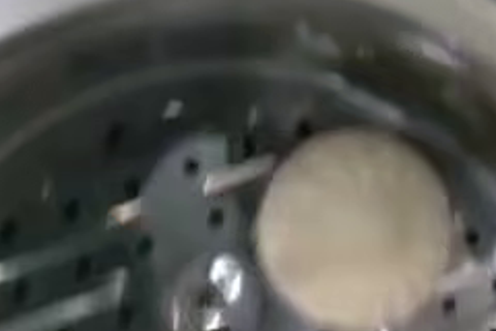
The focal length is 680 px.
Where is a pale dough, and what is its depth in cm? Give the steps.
Position in the image: (352, 228)
Endpoints: (286, 160), (426, 300)
Apparent span = √((426 − 286)² + (300 − 160)²) = 198 px
Physical span ≈ 7.4 cm
Depth = focal length × physical span / apparent span = 680 × 7.4 / 198 = 25.4 cm
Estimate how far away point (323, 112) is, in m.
0.28
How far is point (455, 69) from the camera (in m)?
0.22
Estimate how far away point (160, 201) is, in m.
0.27
